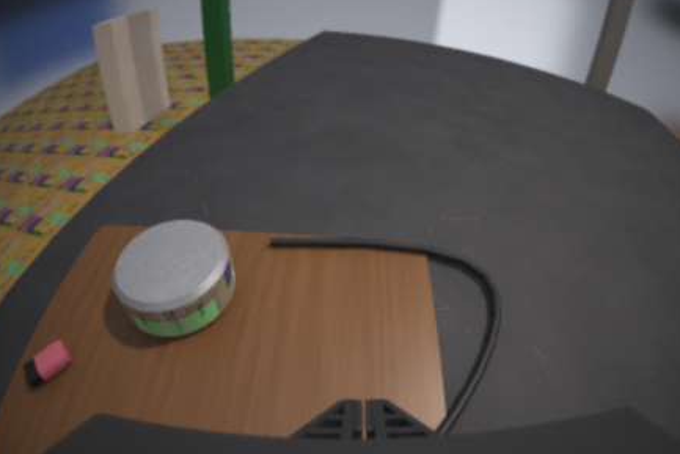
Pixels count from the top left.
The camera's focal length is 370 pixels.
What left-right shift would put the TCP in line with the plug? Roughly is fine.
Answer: The sideways correction needed to align the end effector with the plug is 0.21 meters left.
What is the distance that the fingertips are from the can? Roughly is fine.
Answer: The gap from the gripper tips to the can is around 0.16 meters.
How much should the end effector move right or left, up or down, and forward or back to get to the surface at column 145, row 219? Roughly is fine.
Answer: I can touch the surface at column 145, row 219 with my fingertips by moving 0.20 meters left, 0.07 meters up and 0.20 meters forward.
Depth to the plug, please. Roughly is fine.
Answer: The z-distance from the camera to the plug is 0.17 meters.
